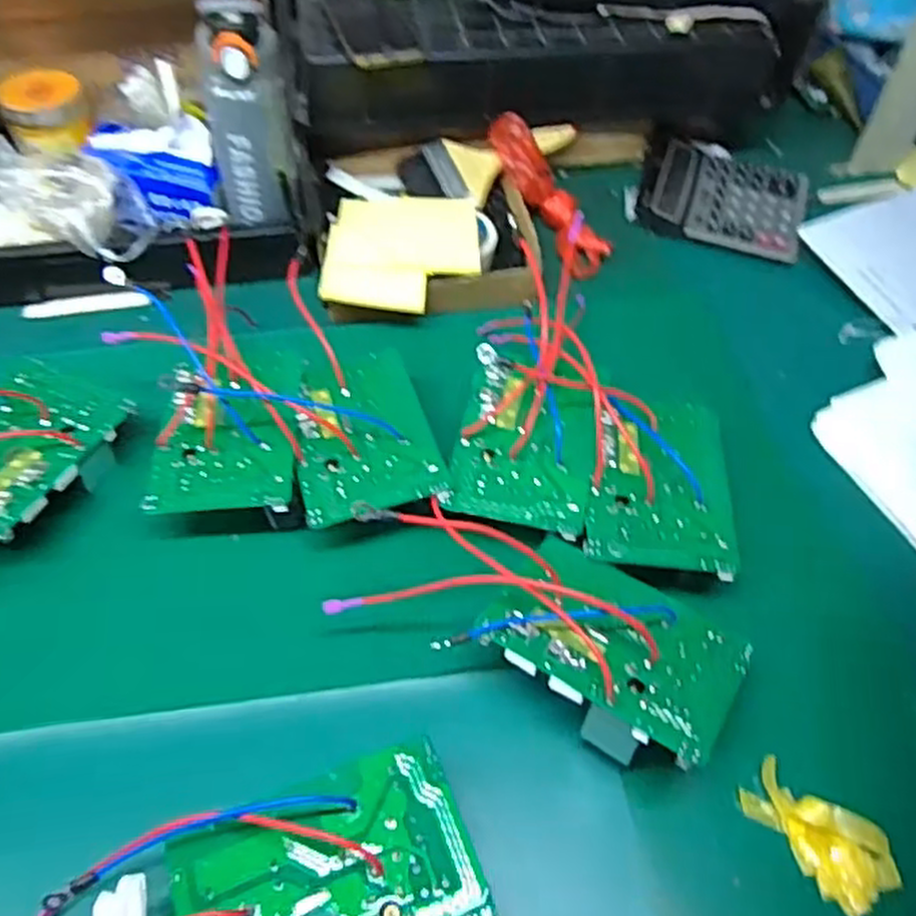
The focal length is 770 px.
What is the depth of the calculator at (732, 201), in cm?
89.0
